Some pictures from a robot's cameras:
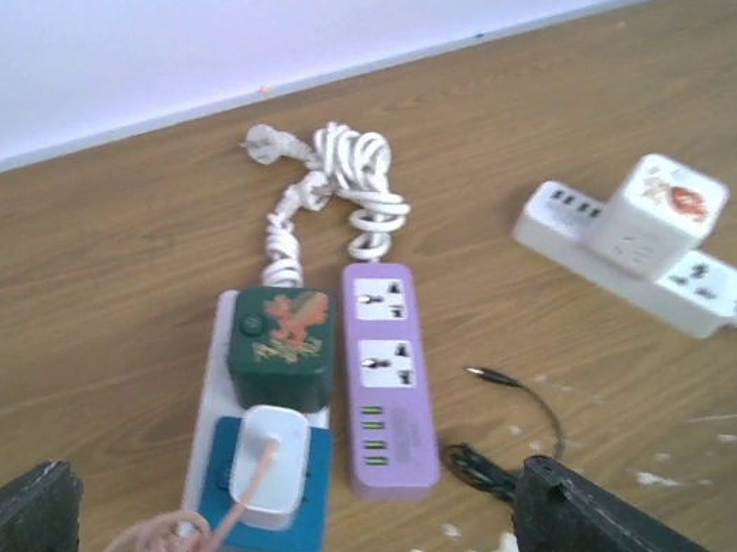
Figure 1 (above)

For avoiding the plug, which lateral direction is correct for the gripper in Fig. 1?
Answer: Left.
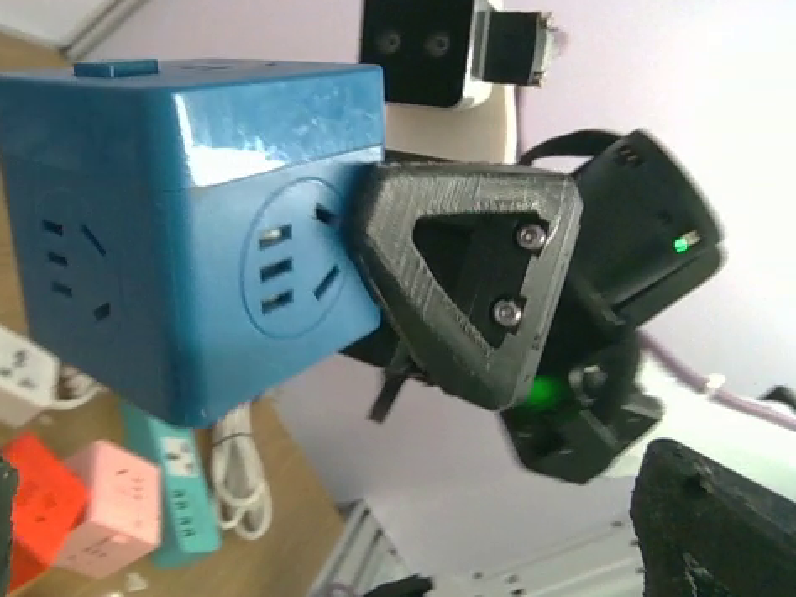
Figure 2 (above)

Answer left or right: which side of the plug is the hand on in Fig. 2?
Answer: Right.
